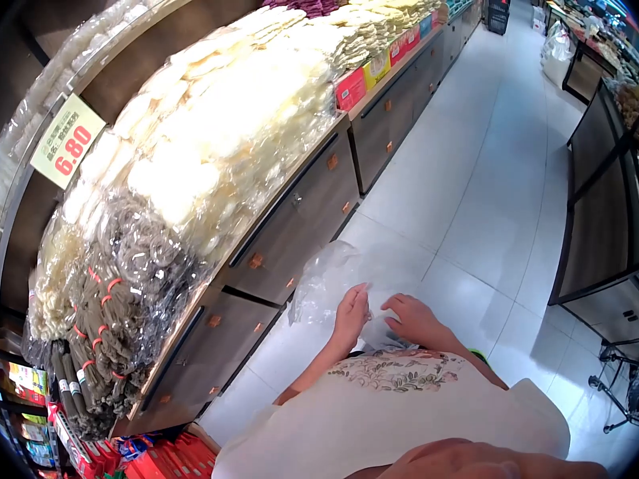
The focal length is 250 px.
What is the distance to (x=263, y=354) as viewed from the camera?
1.266 m

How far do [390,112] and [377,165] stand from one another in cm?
33.3

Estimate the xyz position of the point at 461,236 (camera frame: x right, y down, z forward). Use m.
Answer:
(0.854, -0.014, 1.309)

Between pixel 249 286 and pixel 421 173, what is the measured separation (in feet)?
4.126

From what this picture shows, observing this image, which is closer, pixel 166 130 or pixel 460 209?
pixel 166 130

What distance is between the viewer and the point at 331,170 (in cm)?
100.6

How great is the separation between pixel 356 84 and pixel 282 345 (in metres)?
1.312

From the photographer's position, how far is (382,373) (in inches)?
10.32

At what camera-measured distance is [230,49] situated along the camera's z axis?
69.6 centimetres

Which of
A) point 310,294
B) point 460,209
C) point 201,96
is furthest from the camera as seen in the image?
point 460,209

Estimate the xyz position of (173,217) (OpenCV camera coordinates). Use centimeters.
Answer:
(-41.0, -5.8, 60.2)

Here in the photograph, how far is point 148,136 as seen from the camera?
25.16 inches

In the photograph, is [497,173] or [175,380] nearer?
[175,380]

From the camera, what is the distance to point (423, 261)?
1.322 metres

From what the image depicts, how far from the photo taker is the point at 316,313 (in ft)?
1.729

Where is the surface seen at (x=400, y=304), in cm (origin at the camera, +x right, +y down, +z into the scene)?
(14.8, 12.1, 42.7)

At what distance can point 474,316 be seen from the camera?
1.123m

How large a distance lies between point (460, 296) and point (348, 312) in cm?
108.8

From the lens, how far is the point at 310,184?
0.928 metres

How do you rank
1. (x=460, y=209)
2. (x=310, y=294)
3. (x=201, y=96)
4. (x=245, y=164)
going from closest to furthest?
(x=310, y=294) → (x=245, y=164) → (x=201, y=96) → (x=460, y=209)

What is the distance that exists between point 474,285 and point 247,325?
123.6 cm

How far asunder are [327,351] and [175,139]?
809 mm
